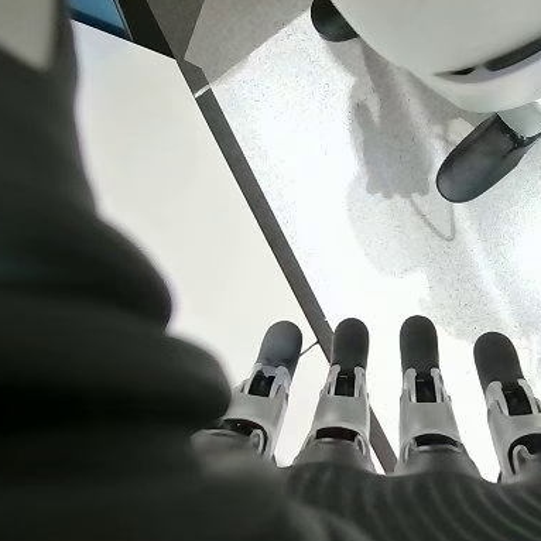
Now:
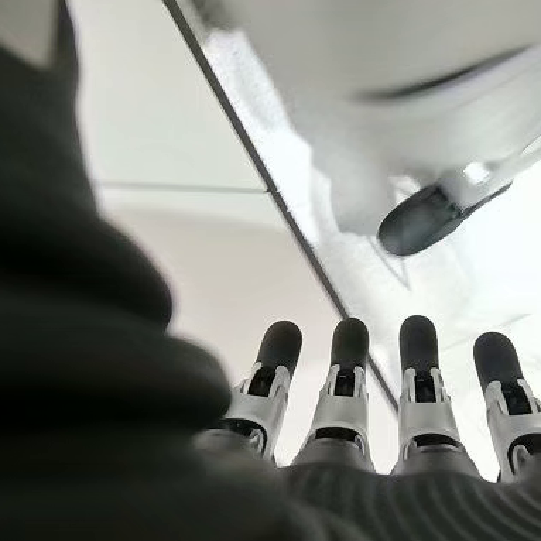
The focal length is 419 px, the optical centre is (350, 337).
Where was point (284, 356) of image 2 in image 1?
on the gripper
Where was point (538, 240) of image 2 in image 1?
out of view
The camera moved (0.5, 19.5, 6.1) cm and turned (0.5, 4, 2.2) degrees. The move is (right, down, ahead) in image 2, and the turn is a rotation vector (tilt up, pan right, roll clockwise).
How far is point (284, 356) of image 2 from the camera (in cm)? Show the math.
Match in image 1: it moves with the camera, so can't triangulate
Depth ≈ 12.8 cm
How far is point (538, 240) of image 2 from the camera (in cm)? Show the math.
Match in image 1: out of view, so can't triangulate
Depth ≈ 52.7 cm
